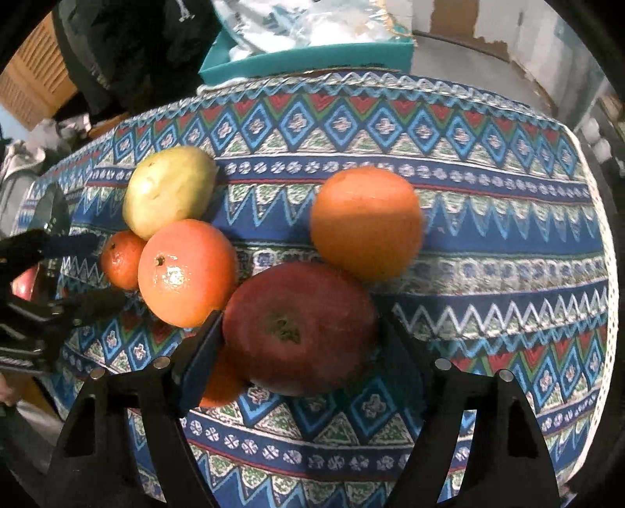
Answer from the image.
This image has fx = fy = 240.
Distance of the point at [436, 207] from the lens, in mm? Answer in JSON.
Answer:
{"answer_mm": 156}
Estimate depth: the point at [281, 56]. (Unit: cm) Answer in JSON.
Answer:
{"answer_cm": 27.6}
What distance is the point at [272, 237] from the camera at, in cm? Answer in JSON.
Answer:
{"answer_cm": 17.1}
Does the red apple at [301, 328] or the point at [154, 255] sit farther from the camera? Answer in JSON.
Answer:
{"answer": "point at [154, 255]"}
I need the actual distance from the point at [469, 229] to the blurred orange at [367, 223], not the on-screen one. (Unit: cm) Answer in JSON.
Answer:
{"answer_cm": 9.9}
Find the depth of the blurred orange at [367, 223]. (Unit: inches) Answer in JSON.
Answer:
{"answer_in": 4.3}
